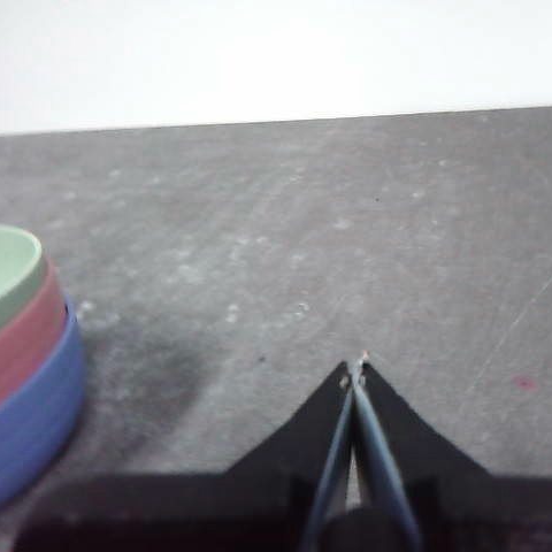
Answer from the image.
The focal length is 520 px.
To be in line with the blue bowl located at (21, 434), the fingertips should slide 14.8 centimeters to the left.
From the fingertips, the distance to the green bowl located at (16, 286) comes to 18.0 centimeters.
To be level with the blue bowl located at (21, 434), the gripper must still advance 8.5 centimeters.
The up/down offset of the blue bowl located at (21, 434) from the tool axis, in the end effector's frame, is 7.7 centimeters down.
